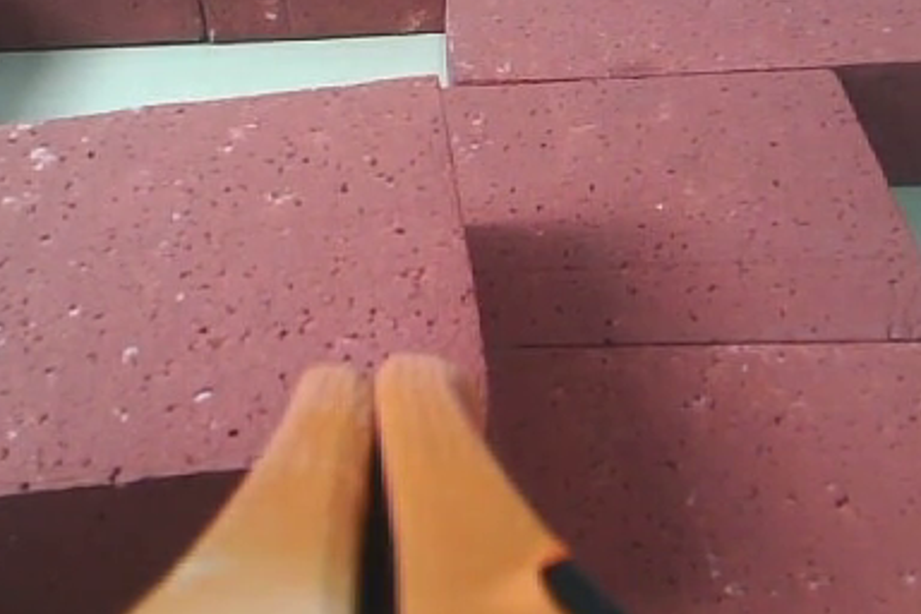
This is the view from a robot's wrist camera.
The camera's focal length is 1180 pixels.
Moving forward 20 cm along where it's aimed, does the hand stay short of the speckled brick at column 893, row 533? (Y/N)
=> N
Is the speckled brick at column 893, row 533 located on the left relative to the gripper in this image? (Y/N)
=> N
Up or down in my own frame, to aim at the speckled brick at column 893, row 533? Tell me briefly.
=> In the picture, down.
